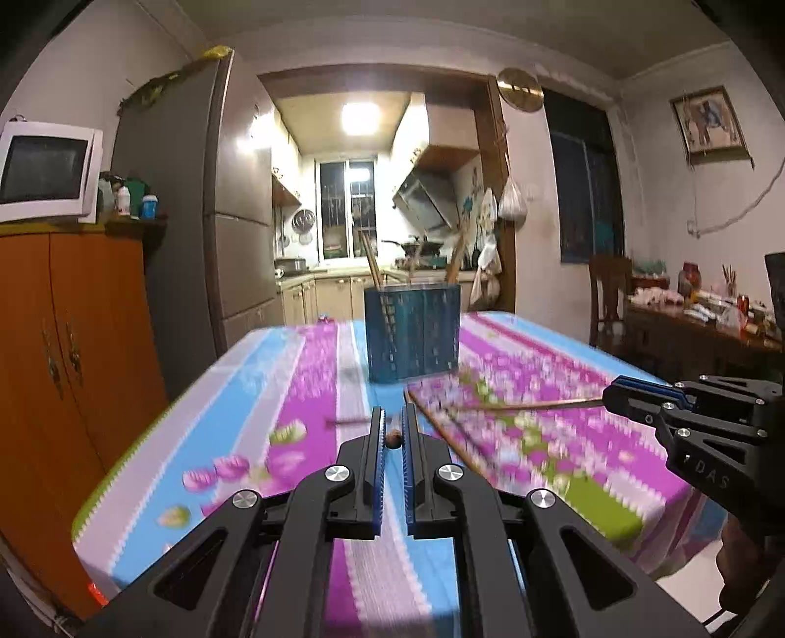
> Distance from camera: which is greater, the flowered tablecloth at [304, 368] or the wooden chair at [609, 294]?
wooden chair
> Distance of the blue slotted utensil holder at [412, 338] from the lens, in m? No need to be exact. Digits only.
0.43
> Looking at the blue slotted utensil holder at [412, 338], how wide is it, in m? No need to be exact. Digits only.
0.14
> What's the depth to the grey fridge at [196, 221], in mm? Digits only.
799
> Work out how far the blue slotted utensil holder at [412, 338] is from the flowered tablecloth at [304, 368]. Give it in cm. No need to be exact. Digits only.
21
